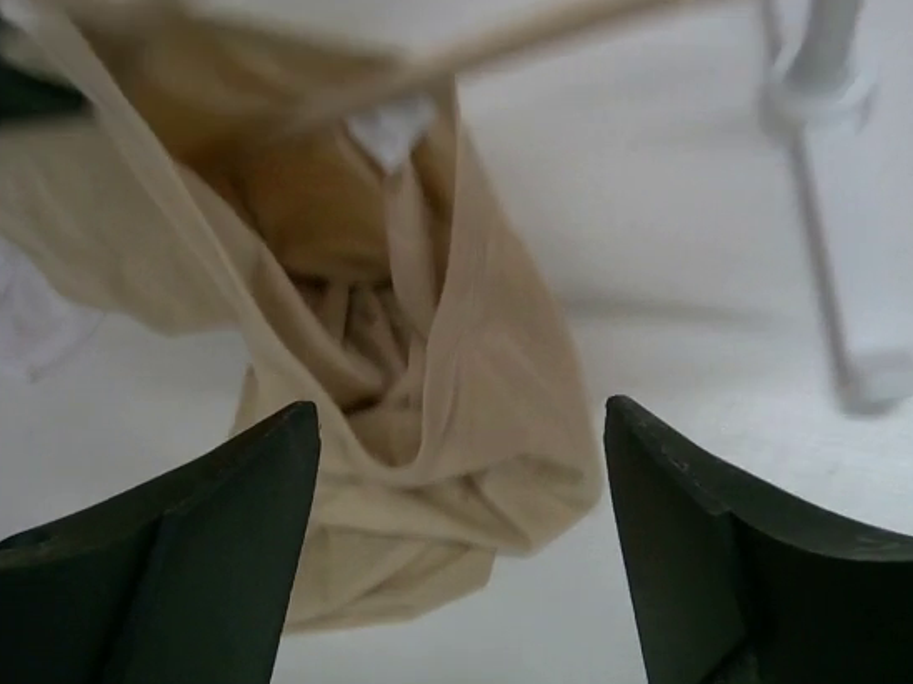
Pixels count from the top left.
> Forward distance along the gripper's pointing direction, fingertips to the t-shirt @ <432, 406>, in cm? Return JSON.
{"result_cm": 8.6}
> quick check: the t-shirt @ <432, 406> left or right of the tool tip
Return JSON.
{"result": "left"}
